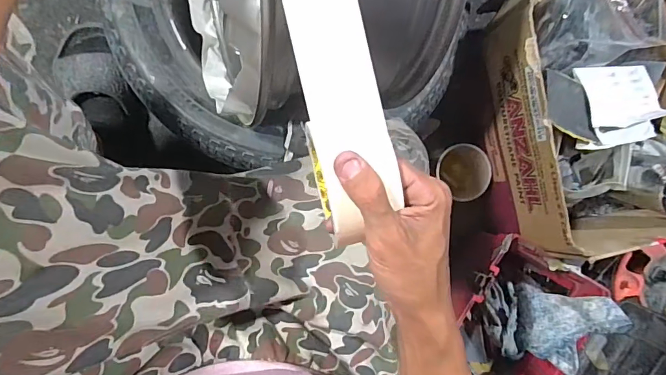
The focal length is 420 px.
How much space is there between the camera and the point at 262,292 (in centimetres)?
42.1

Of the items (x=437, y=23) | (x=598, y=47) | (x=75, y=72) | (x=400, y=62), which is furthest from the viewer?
(x=75, y=72)

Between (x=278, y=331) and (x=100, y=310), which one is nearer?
(x=100, y=310)

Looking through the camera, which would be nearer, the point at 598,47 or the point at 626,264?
the point at 598,47

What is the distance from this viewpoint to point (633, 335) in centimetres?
59.9

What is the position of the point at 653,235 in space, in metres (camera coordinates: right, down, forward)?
(0.431, 0.064, 0.546)

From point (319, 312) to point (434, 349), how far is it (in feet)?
0.648

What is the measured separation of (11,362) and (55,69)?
51.1 cm

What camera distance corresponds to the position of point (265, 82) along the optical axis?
0.388m

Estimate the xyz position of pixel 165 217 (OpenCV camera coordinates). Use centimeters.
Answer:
(-14.9, 2.8, 38.5)

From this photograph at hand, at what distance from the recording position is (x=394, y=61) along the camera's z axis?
0.456 meters

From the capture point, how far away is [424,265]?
27.6 cm

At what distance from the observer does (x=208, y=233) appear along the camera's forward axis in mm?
424

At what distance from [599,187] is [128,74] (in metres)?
0.696

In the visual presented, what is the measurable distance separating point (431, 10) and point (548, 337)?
53.4 cm

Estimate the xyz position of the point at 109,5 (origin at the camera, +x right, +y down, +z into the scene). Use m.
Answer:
(-0.293, -0.239, 0.579)

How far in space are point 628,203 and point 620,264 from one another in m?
0.113

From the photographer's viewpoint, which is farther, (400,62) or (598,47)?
(598,47)

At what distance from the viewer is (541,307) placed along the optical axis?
65.8 centimetres

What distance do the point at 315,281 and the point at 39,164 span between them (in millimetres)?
283

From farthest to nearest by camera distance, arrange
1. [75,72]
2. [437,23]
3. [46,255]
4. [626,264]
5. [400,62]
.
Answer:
[626,264] → [75,72] → [400,62] → [437,23] → [46,255]

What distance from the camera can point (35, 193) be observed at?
0.964 feet

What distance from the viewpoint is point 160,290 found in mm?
370
